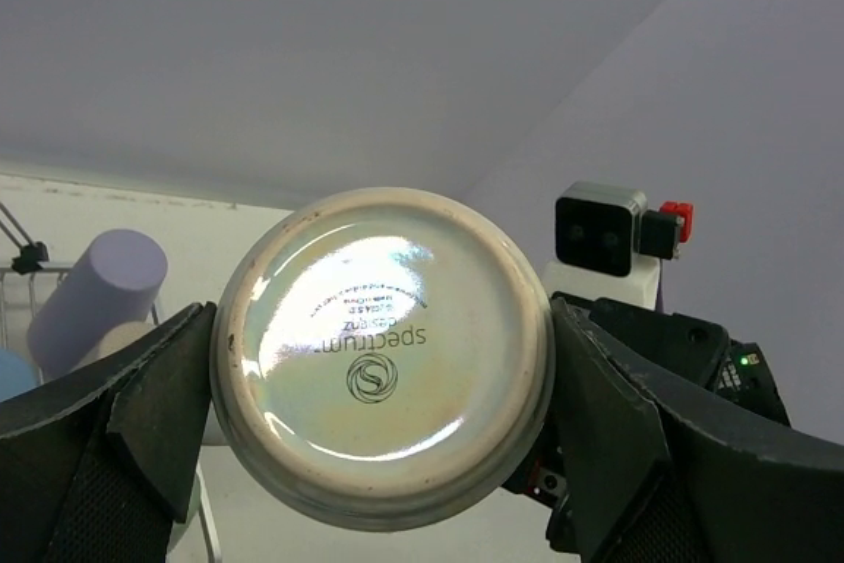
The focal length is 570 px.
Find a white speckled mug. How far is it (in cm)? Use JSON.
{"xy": [385, 347], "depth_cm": 13.0}
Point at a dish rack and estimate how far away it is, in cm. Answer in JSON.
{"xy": [29, 277], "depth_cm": 54.0}
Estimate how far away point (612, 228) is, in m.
0.28
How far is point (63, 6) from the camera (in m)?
0.55
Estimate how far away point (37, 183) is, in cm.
64.1
